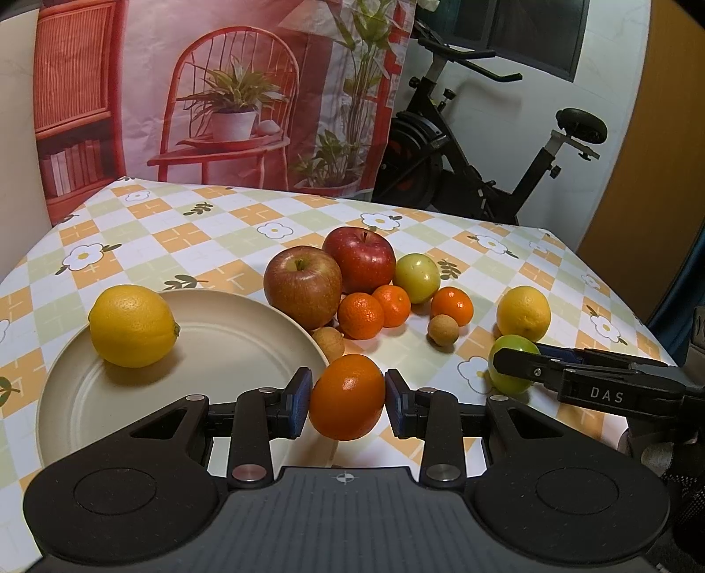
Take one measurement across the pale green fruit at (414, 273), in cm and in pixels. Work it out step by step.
Actual span ≈ 4.8 cm
Edge pixels: (400, 257), (433, 294)
Span in the image = √((433 − 400)² + (294 − 257)²) = 50 px
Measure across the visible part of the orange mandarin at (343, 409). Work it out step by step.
Actual span ≈ 4.4 cm
Edge pixels: (335, 440), (360, 354)
Span in the image = √((360 − 335)² + (440 − 354)²) = 90 px
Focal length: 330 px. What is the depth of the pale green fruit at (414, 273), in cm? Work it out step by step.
Distance from the camera = focal length × actual span ÷ span in the image = 330 × 4.8 ÷ 50 = 31.7 cm
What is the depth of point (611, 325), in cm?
38.0
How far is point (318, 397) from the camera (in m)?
0.149
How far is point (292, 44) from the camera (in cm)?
76.9
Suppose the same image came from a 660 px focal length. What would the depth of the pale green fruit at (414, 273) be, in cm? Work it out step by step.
Distance from the camera = focal length × actual span ÷ span in the image = 660 × 4.8 ÷ 50 = 63.4 cm
